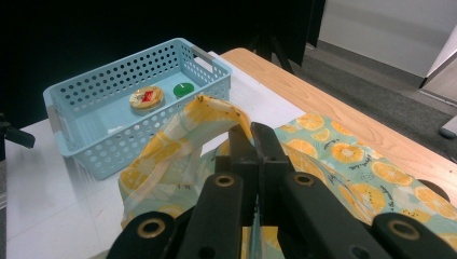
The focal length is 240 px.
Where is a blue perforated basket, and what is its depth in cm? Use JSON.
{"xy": [58, 122], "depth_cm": 36.4}
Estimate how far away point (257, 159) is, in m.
0.082
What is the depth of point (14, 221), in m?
0.341
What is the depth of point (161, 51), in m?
0.533
